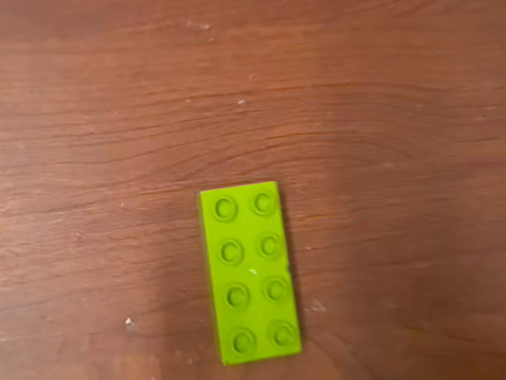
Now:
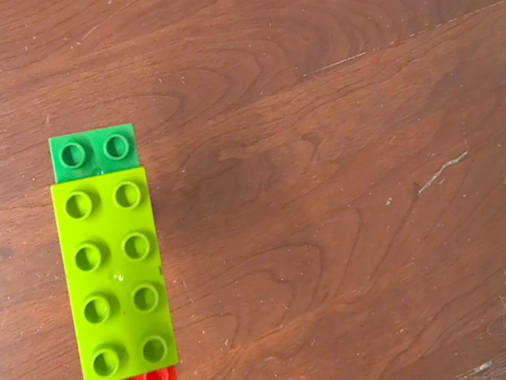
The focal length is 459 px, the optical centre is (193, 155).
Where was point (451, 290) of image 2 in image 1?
out of view
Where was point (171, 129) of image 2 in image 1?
out of view
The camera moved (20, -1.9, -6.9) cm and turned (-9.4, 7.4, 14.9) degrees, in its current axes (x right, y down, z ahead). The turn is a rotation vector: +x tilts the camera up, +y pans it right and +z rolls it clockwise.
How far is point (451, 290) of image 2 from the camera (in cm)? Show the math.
Match in image 1: out of view, so can't triangulate
Depth ≈ 35.0 cm
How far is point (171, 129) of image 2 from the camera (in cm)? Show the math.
Match in image 1: out of view, so can't triangulate
Depth ≈ 30.9 cm
